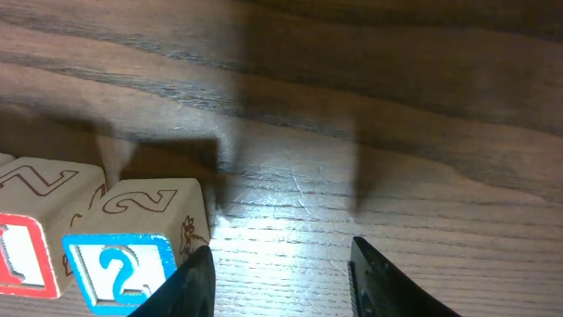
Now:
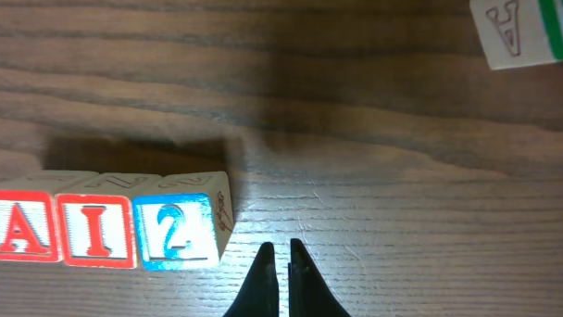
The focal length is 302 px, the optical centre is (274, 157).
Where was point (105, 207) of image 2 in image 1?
[5, 226]
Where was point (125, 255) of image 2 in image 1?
[42, 282]
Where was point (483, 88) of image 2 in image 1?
[551, 88]
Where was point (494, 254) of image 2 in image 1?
[502, 281]
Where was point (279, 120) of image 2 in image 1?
[260, 106]
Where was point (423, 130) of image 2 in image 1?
[454, 137]
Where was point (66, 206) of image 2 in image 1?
out of view
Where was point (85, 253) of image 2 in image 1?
out of view
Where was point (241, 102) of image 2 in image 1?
[207, 77]
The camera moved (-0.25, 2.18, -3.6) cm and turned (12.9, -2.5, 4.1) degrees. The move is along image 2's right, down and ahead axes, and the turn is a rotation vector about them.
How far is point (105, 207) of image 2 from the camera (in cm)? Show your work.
Match in image 1: (5, 226)
Lens distortion: small
Without the rotation = (5, 226) rotated by (-12.9, 2.5, -4.1) degrees = (14, 319)
Parallax in y = 319 - 207 = 112 px
Pixels from centre = 319 - 157 = 162 px
Depth = (focal length · move down - pixels from centre · move ahead) / parallax = (302 · 2.18 - 162 · (-3.6)) / 112 = (658.36 - (-583.2)) / 112 = 1241.56 / 112 = 11.1 cm
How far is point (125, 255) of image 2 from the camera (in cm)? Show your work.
Match in image 1: (42, 282)
Lens distortion: small
Without the rotation = (42, 282) rotated by (-12.9, 2.5, -4.1) degrees = (45, 384)
Parallax in y = 384 - 255 = 129 px
Pixels from centre = 384 - 157 = 227 px
Depth = (focal length · move down - pixels from centre · move ahead) / parallax = (302 · 2.18 - 227 · (-3.6)) / 129 = (658.36 - (-817.2)) / 129 = 1475.56 / 129 = 11.4 cm
